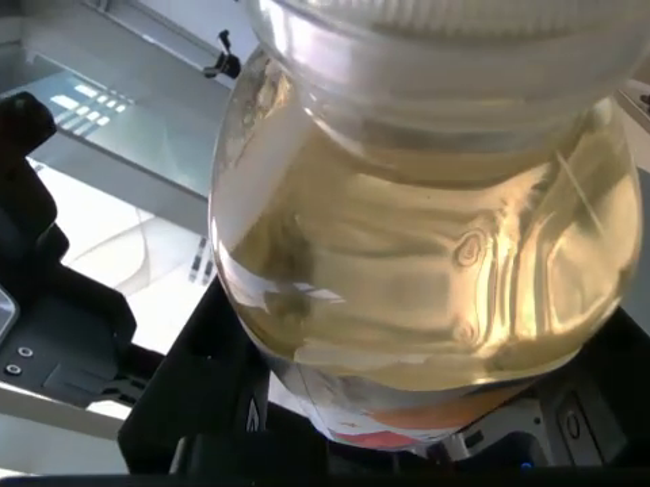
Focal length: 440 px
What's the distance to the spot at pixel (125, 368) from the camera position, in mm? The camera is separated from the spot at pixel (125, 368) by 300 millimetres.
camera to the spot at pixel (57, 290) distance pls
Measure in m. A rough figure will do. Along the camera's viewing axis, the spot at pixel (57, 290) is 0.28 metres out.
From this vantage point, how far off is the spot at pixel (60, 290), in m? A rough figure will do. Measured from the camera, the spot at pixel (60, 290) is 0.28 metres away.
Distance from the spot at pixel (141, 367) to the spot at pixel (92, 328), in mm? The spot at pixel (92, 328) and the spot at pixel (141, 367) sit about 41 millimetres from each other.
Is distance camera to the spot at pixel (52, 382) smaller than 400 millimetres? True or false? true
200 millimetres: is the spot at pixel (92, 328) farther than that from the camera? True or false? true
